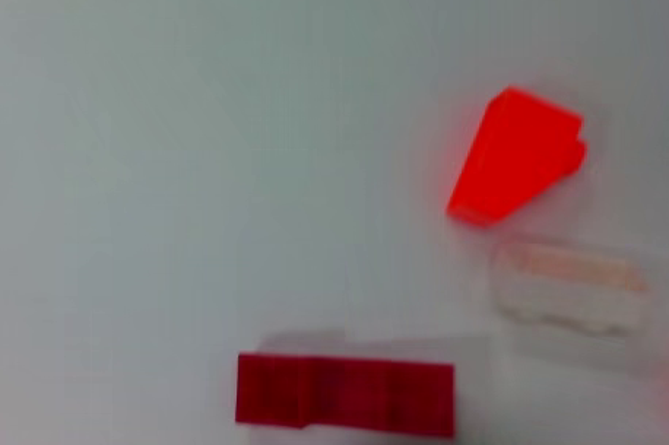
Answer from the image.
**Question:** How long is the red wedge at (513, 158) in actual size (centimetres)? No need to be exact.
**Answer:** My estimate is 3 cm.

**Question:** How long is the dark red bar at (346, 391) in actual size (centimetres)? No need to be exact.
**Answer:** My estimate is 5 cm.

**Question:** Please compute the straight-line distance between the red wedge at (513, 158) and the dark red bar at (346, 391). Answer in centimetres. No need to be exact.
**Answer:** Roughly 6 cm.

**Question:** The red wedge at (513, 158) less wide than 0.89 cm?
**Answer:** No

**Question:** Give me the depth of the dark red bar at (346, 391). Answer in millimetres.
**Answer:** 197 mm, roughly.

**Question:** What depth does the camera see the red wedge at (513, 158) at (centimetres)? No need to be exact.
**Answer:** The camera is 20 cm from the red wedge at (513, 158).

